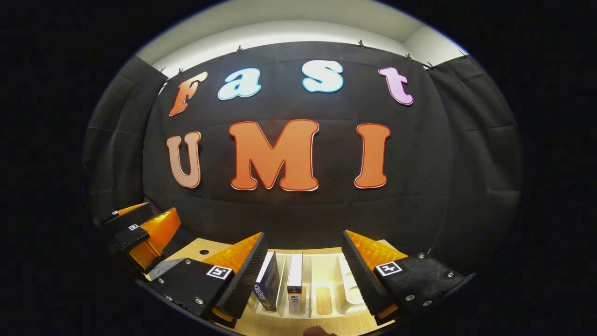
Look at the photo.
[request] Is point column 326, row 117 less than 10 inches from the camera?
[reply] no
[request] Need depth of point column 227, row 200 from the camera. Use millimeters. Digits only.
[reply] 636
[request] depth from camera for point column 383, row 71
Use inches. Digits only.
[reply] 20.4
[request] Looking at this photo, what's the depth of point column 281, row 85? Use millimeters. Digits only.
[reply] 553
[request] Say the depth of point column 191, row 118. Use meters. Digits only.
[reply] 0.576
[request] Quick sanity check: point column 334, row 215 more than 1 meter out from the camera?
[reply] no
